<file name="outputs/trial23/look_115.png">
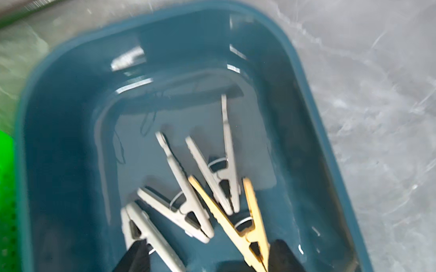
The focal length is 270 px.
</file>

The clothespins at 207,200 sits 193 millimetres from the camera.
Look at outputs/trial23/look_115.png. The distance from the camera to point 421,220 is 207 millimetres.
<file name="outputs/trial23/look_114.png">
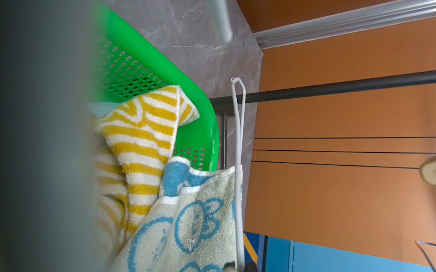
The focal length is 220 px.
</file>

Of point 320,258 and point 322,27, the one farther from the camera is point 322,27.
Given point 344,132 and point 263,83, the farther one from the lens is point 263,83.
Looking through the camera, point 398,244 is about 465 millimetres away.
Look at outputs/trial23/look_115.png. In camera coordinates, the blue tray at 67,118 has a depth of 179 millimetres.
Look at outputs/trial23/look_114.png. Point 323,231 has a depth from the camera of 553 millimetres.
